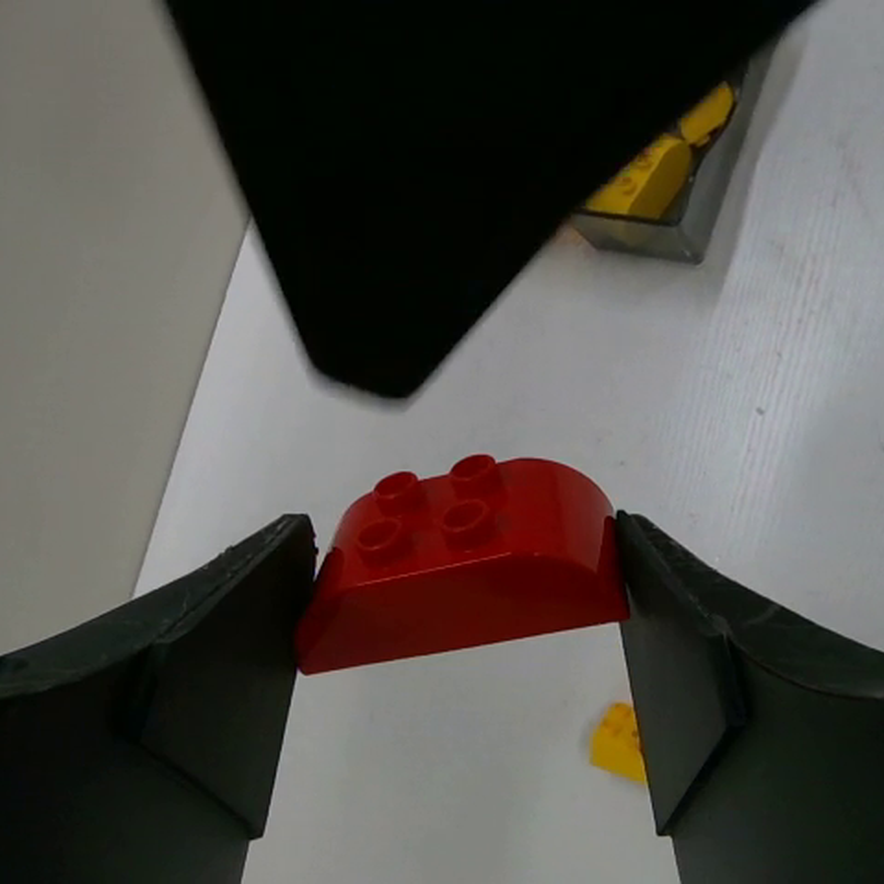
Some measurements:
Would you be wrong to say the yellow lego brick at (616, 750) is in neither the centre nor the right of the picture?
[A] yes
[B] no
[A]
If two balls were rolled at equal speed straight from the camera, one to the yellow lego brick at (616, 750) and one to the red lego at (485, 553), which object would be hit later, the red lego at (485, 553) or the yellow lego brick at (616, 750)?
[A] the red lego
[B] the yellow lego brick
[B]
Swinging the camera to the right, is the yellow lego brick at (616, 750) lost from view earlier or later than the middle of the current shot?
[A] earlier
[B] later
[B]
